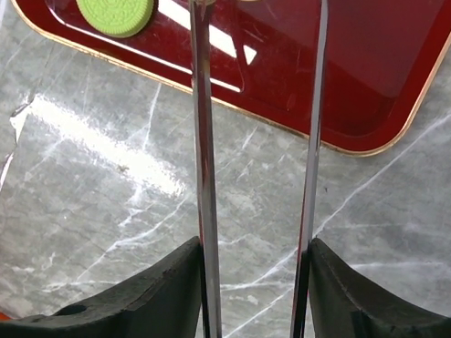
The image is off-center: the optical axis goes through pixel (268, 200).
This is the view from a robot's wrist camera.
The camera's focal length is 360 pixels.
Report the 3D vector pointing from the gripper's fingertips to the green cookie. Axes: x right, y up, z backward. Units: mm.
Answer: (-81, 128, -54)
